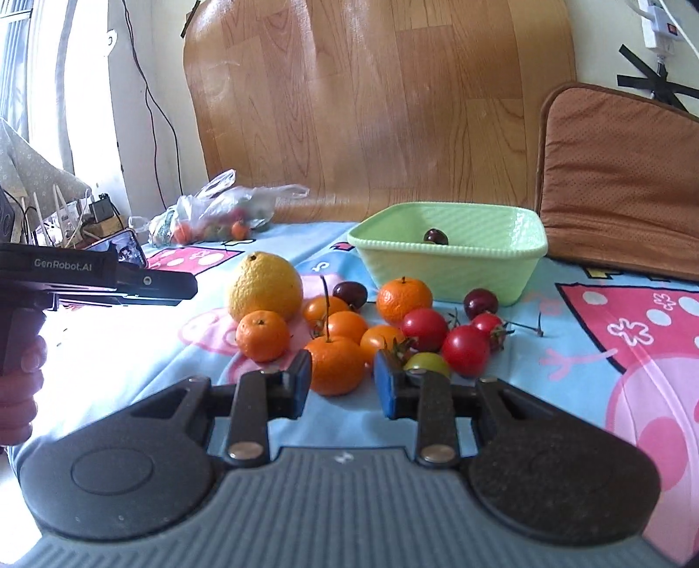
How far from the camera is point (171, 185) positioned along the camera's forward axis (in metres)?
0.765

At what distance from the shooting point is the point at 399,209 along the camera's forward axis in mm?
389

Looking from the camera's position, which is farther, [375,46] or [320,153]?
[320,153]

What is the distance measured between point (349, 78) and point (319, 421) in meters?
0.508

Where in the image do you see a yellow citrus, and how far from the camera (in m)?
(265, 286), 0.243 m

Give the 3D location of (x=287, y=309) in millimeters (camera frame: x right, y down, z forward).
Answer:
(-41, 22, 253)

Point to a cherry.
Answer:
[435,236]

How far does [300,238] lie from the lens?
48.8 cm

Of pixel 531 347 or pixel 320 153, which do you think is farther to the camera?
pixel 320 153

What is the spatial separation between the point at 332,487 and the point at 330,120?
0.571 metres

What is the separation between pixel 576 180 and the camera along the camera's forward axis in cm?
36.7

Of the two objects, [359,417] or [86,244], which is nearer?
[359,417]

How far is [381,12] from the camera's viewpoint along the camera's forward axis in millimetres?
381

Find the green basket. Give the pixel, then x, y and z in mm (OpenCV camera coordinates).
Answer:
(450, 271), at (85, -7, 244)

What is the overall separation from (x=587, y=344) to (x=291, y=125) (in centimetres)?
57.8

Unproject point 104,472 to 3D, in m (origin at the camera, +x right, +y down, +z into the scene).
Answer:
(-0.043, 0.035, 0.040)

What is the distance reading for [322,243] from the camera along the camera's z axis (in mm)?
448

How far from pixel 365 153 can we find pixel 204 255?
31.2cm

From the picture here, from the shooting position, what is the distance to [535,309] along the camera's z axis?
0.766 ft

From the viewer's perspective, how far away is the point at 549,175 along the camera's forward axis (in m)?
0.389
